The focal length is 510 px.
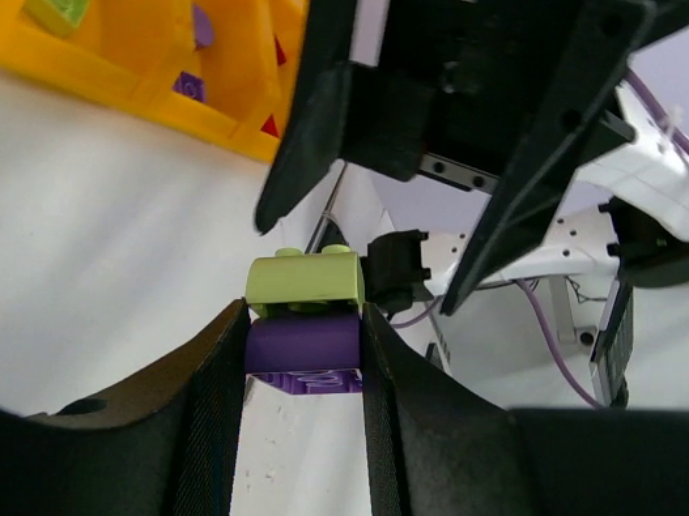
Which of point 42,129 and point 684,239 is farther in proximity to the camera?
point 684,239

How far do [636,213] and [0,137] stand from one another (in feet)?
1.709

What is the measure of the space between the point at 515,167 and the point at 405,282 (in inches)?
15.63

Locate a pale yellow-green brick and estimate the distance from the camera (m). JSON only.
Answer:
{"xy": [306, 281], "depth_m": 0.137}

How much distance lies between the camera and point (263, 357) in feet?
0.433

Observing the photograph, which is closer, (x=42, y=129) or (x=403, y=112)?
(x=403, y=112)

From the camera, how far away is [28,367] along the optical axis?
30.4 centimetres

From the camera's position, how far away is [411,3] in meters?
0.206

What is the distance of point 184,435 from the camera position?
2.92 inches

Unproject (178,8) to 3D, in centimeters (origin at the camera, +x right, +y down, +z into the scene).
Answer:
(-12.3, -18.5, 36.9)

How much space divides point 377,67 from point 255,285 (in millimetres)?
135

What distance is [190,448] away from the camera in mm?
77

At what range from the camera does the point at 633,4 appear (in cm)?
16.0

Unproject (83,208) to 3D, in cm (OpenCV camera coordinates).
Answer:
(-18.8, -3.6, 35.9)

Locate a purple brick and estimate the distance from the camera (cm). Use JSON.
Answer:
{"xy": [303, 342], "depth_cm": 13.2}

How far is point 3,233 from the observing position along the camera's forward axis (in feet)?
0.992

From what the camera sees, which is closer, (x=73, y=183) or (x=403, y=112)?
(x=403, y=112)

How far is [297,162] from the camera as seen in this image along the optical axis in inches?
8.52

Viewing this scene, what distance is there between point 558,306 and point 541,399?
1.413 ft
